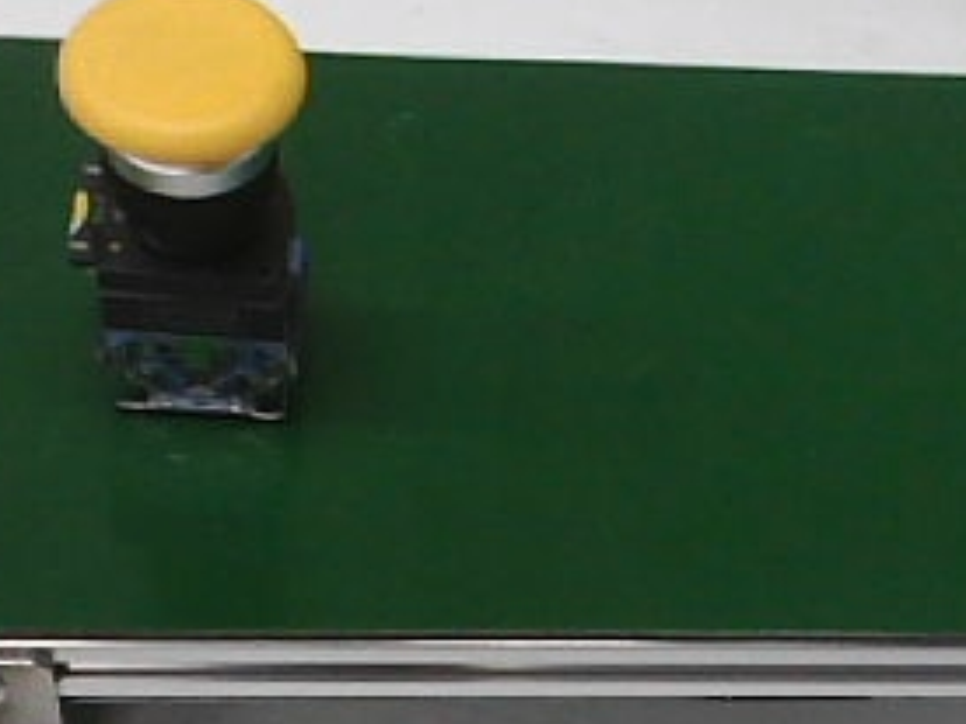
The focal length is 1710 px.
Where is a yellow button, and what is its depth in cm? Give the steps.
Pixel: (176, 75)
Edges: (61, 73), (306, 73)
Span in pixels = 306 - 61 = 245 px
Real span ≈ 3.7 cm
Distance from the camera = focal length × real span / span in pixels = 1710 × 3.7 / 245 = 25.8 cm
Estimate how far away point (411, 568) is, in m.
0.309
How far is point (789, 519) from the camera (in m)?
0.323
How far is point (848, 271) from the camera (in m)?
0.358
